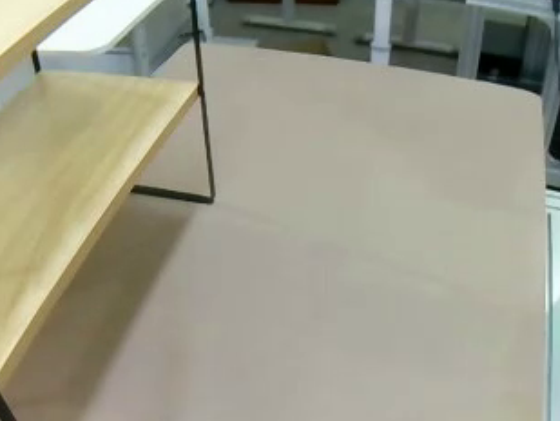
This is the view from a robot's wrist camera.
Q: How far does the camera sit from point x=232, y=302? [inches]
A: 26.3 inches
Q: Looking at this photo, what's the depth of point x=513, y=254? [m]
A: 0.714 meters
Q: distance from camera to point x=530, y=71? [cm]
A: 249.1 centimeters
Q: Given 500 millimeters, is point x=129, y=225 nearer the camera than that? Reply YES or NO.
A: NO
